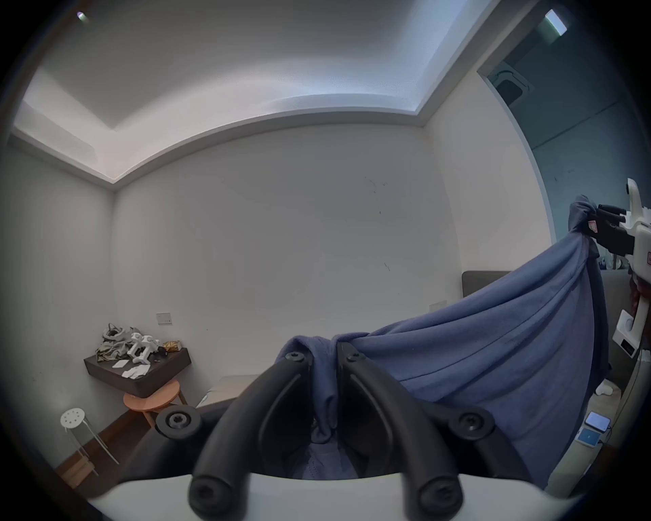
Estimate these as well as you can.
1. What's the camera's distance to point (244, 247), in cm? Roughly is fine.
Depth: 124 centimetres.
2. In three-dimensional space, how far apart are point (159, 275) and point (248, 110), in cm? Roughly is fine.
Just about 153 centimetres.
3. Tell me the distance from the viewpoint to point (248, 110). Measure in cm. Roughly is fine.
Close to 117 centimetres.
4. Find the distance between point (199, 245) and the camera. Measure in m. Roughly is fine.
Maybe 1.22 metres.
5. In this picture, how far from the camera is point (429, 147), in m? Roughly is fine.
1.37 metres.
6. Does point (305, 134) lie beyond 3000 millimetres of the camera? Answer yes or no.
No
